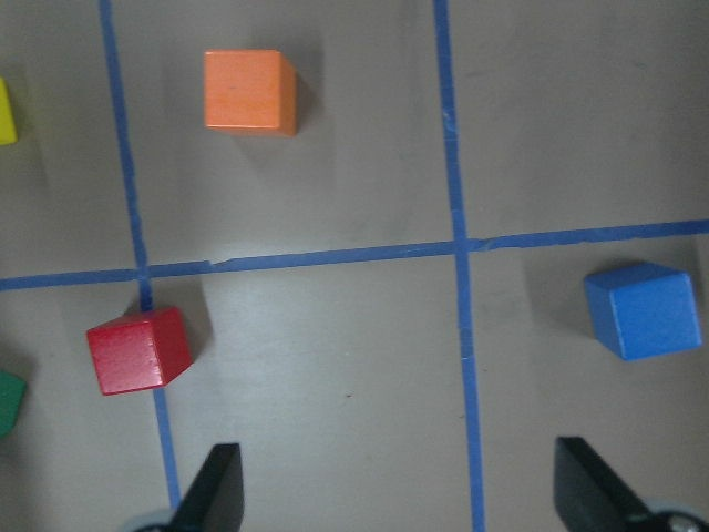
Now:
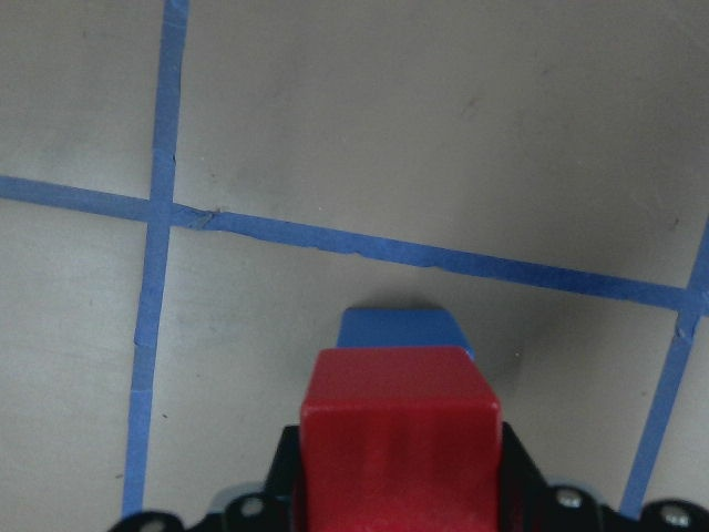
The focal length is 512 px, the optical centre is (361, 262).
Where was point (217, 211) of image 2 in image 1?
[495, 237]
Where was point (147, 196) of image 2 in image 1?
[452, 239]
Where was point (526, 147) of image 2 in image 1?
[674, 153]
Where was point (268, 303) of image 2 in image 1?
[536, 284]
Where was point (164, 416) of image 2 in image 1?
[484, 370]
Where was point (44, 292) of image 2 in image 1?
[400, 310]
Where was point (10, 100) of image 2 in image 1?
[365, 205]
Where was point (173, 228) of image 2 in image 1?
[470, 254]
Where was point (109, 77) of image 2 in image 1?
[419, 178]
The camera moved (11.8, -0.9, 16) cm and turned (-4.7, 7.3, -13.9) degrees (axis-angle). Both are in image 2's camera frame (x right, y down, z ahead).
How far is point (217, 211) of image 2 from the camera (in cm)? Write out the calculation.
Same point in image 1: (495, 237)
Lens distortion: small
Without the rotation = (495, 237) rotated by (4.7, -7.3, 13.9) degrees = (435, 221)
Shift in x = 435 - 217 = 218 px
Pixels from centre = 435 - 361 = 74 px
Depth = (focal length * move right - pixels from centre * move ahead) / shift = (512 * 11.8 - 74 * 16) / 218 = (6041.6 - 1184) / 218 = 4857.6 / 218 = 22.3 cm
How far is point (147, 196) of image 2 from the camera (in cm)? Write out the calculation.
Same point in image 1: (452, 239)
Lens distortion: small
Without the rotation = (452, 239) rotated by (4.7, -7.3, 13.9) degrees = (395, 212)
Shift in x = 395 - 147 = 248 px
Pixels from centre = 395 - 361 = 34 px
Depth = (focal length * move right - pixels from centre * move ahead) / shift = (512 * 11.8 - 34 * 16) / 248 = (6041.6 - 544) / 248 = 5497.6 / 248 = 22.2 cm
